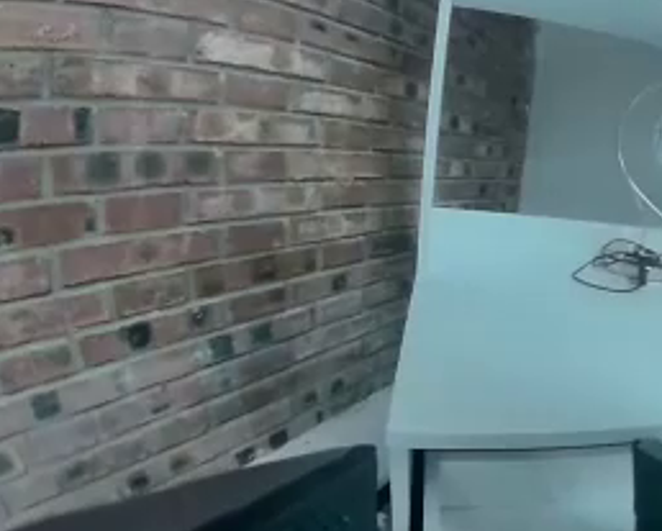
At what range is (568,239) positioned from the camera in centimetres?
68.5

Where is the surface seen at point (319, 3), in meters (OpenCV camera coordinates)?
(-0.049, -0.441, 0.614)

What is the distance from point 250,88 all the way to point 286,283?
333mm

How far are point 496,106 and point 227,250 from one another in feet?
2.729

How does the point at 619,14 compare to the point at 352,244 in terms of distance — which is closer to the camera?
the point at 619,14

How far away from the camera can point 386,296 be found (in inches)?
35.86

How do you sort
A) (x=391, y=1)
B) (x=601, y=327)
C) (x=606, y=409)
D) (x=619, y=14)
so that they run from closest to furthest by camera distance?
(x=606, y=409) < (x=601, y=327) < (x=619, y=14) < (x=391, y=1)

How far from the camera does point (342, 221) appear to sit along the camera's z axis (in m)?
0.780

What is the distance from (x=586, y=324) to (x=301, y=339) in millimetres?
536

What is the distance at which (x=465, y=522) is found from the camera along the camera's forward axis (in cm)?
36.9

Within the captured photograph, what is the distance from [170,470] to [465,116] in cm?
98.9

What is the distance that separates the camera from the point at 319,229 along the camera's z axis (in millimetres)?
751

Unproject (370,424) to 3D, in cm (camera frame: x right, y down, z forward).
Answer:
(7.4, 36.2, 86.8)

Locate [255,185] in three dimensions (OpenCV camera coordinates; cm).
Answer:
(-12.5, -12.6, 65.5)

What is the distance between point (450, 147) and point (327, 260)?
43.3 centimetres

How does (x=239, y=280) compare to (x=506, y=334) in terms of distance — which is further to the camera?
(x=239, y=280)

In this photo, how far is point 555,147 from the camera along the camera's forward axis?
1075 millimetres

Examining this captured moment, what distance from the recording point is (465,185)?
99.9 centimetres

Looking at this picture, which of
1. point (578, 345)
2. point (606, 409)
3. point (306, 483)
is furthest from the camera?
point (578, 345)

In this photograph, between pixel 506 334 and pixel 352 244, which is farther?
pixel 352 244

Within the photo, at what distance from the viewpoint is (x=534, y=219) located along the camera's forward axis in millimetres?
709

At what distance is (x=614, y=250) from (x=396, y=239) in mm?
491

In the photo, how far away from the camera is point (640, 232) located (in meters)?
0.632
